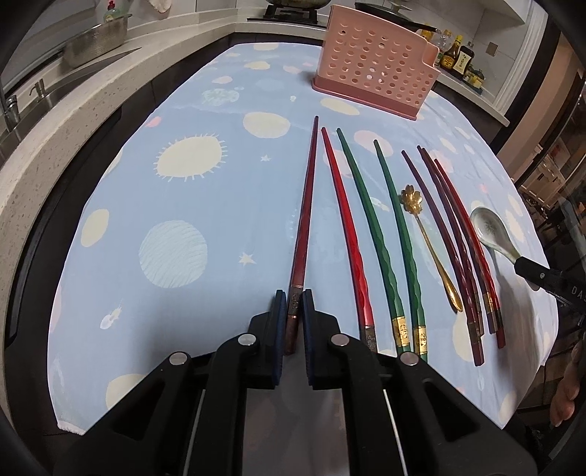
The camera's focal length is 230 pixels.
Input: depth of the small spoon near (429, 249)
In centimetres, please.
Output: The depth is 16.3 centimetres.
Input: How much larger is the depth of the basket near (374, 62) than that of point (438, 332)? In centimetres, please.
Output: Estimated 10.5 centimetres.
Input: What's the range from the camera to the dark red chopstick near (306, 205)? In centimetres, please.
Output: Roughly 16.3 centimetres from the viewpoint.
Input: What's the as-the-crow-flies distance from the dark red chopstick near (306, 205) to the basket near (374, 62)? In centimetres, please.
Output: 25.5 centimetres
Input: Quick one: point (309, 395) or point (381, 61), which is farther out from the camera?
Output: My answer is point (381, 61).
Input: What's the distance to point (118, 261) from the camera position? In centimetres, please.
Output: Maybe 11.8 centimetres.
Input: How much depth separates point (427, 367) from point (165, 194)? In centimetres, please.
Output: Something like 9.1 centimetres.
